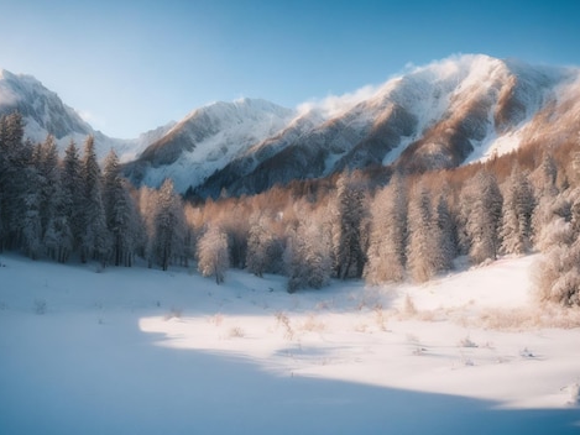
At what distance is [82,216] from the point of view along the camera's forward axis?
42948 millimetres

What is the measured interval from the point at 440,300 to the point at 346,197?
28455 mm

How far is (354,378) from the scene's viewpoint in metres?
7.48

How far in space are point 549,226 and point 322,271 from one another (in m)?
31.3

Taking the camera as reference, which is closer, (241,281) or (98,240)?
(98,240)

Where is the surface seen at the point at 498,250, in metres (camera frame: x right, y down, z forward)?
(27.20, 4.32, 50.80)

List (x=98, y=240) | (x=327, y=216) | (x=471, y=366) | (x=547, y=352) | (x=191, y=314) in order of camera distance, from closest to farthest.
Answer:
(x=471, y=366) < (x=547, y=352) < (x=191, y=314) < (x=98, y=240) < (x=327, y=216)

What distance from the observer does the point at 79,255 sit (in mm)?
45908

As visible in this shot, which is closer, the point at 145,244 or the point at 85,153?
the point at 85,153

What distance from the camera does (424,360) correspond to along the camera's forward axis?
30.0 feet

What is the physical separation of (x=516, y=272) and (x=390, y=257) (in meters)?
15.7

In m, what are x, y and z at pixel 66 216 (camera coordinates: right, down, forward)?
(-26.09, -0.06, 40.15)

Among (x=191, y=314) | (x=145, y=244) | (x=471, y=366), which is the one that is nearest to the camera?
(x=471, y=366)

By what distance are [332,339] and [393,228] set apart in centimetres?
4329

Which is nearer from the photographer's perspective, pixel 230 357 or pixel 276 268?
pixel 230 357

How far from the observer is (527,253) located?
1827 inches

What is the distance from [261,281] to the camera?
57229 millimetres

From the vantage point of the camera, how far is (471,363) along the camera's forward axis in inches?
345

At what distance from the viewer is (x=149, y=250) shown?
177 feet

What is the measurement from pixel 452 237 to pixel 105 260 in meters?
50.4

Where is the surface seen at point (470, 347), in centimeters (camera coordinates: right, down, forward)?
(519, 379, 1115)

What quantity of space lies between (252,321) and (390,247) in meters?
36.5

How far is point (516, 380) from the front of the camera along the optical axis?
7327 mm
